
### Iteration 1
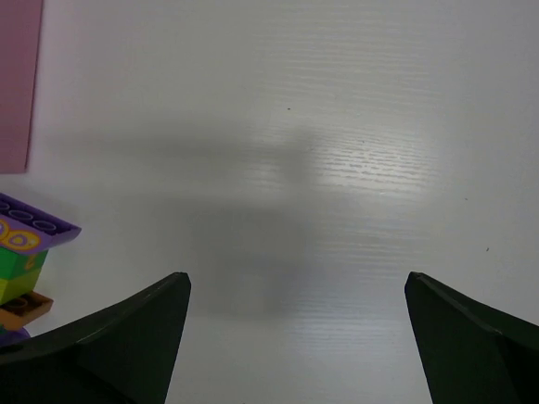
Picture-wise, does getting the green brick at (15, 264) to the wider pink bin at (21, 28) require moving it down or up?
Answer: up

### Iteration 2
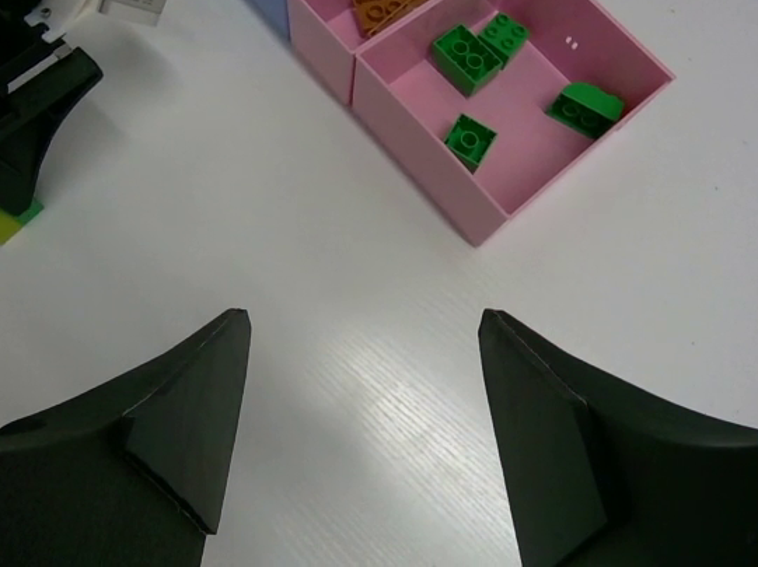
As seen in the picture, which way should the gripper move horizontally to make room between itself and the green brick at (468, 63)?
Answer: left
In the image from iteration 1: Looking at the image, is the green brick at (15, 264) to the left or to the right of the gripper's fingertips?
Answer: left
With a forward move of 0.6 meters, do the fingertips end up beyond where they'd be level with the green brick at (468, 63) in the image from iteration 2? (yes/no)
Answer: yes
